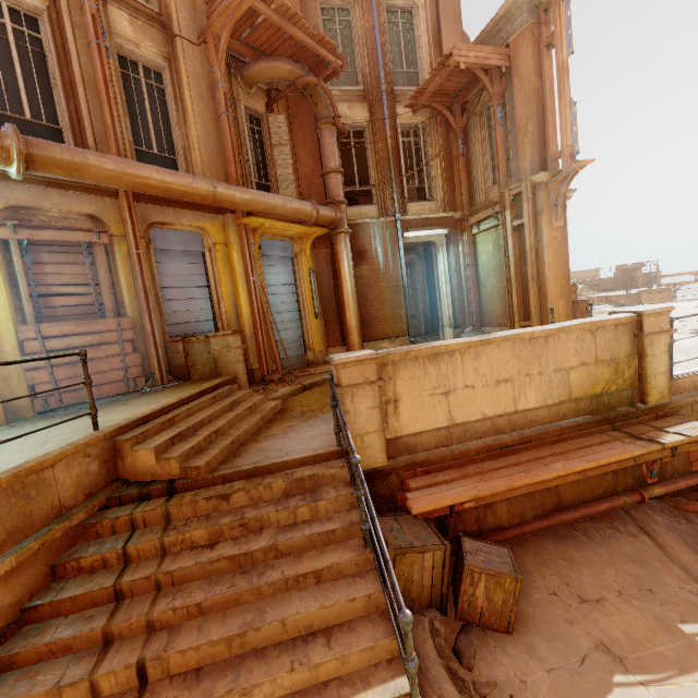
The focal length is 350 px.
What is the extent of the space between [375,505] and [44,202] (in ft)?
24.5

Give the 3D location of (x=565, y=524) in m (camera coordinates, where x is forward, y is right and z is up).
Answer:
(5.11, 3.17, -2.56)

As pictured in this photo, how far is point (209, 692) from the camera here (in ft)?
8.96

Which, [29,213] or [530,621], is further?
[29,213]

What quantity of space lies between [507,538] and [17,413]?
786cm

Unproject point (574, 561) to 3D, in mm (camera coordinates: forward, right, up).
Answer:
(4551, 2937, -2766)

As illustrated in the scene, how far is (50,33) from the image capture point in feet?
21.3

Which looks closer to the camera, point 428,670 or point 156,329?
point 428,670

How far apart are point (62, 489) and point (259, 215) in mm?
7858

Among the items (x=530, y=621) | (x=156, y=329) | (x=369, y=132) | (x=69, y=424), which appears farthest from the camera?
(x=369, y=132)

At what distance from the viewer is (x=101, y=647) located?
9.93 feet

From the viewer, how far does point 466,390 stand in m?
4.87

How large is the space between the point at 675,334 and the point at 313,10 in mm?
14356

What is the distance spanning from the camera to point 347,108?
1158 cm

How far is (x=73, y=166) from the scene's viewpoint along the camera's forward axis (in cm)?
555

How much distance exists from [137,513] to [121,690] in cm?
148

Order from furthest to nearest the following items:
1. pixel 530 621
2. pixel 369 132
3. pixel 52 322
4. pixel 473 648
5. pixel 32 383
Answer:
pixel 369 132 → pixel 52 322 → pixel 32 383 → pixel 530 621 → pixel 473 648

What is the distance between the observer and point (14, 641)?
3014 millimetres

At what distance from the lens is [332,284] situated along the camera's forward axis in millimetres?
11625

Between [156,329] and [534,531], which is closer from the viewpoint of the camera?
[534,531]

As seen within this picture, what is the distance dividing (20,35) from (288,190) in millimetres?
6059

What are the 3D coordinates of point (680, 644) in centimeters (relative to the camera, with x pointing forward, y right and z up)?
(358, 340, -303)

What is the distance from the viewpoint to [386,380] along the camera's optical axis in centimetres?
461
